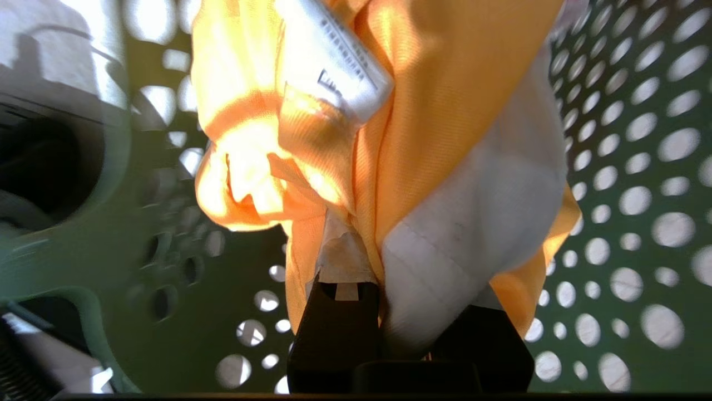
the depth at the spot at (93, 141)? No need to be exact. 18 inches.
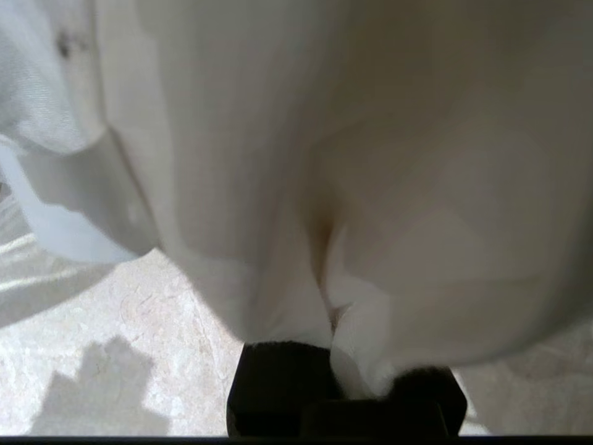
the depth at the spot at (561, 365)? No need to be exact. 14 inches.
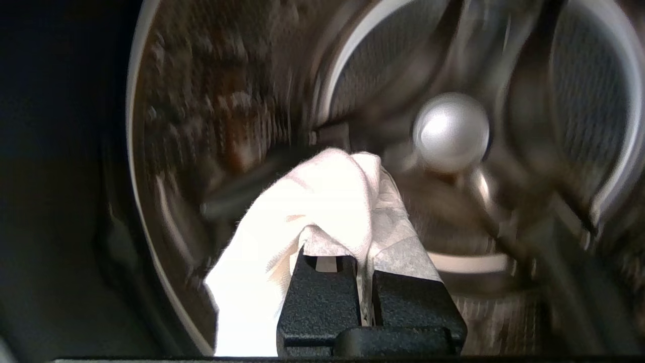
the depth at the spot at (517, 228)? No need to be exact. 21 inches.
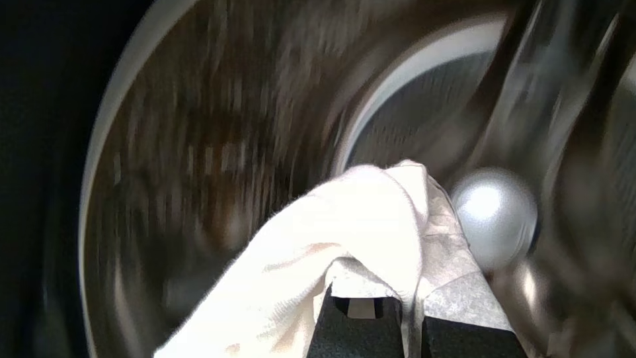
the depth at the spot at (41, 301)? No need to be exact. 11 inches.
